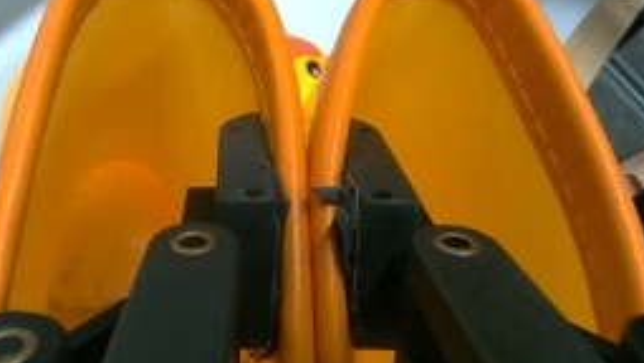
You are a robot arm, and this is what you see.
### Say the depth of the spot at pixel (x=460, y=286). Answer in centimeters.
7.0 cm

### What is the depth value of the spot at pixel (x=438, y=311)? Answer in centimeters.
7.0 cm

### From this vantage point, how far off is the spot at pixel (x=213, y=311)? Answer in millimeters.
62 mm

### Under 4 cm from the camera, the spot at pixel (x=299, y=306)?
no

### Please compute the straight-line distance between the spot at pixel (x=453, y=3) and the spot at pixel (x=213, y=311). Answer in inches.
6.0 in

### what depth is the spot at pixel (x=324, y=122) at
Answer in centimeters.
10.4 cm

